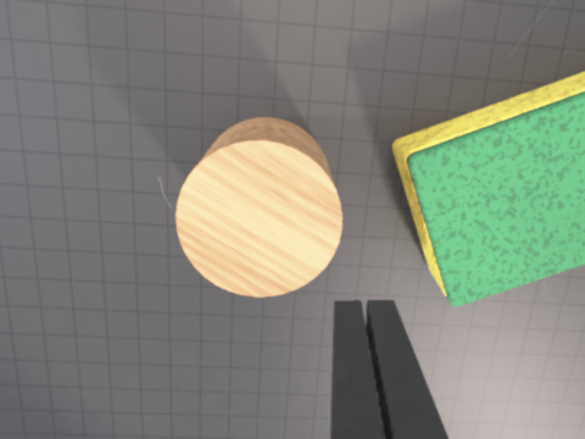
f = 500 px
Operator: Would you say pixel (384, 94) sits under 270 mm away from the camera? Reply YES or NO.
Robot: YES.
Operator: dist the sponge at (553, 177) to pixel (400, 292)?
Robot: 88 mm.
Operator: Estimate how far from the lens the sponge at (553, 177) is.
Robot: 183 mm.
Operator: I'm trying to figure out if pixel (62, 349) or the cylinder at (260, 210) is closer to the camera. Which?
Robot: The cylinder at (260, 210).
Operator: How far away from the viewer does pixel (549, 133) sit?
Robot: 178 mm.
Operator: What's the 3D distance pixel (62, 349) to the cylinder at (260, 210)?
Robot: 144 mm.
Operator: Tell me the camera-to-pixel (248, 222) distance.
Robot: 167 mm.
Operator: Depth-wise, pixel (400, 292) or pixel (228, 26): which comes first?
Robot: Pixel (228, 26).
